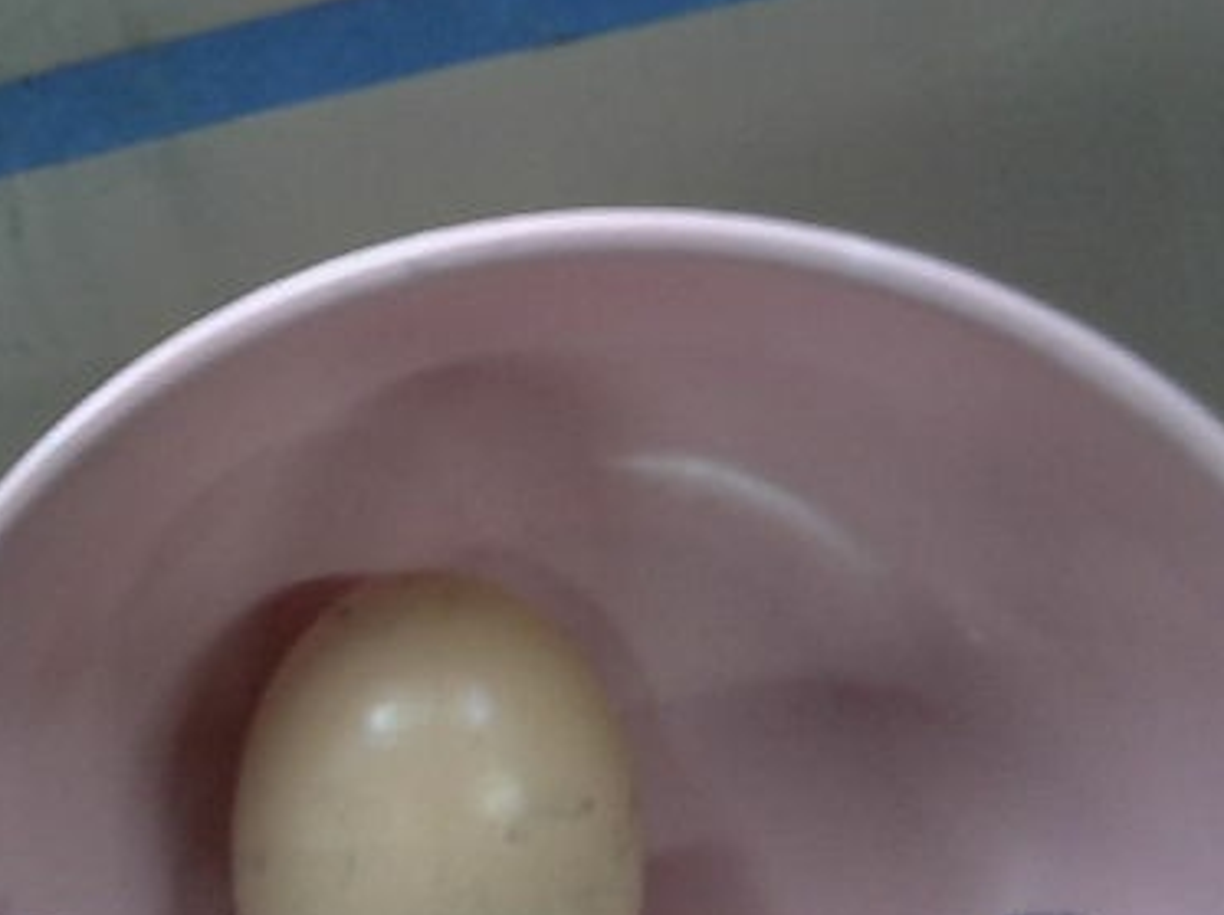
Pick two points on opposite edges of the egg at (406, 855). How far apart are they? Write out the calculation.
Actual span: about 4.3 cm
Opposite edges: (231, 855), (644, 855)
Apparent span = 644 - 231 = 413 px
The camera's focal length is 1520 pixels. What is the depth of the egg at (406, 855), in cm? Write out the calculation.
Distance from the camera = focal length * actual span / apparent span = 1520 * 4.3 / 413 = 15.8 cm
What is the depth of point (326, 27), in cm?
16.5
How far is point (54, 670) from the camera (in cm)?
14.7
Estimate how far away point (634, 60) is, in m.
0.162
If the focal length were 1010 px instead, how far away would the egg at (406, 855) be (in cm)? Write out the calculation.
Distance from the camera = focal length * actual span / apparent span = 1010 * 4.3 / 413 = 10.5 cm
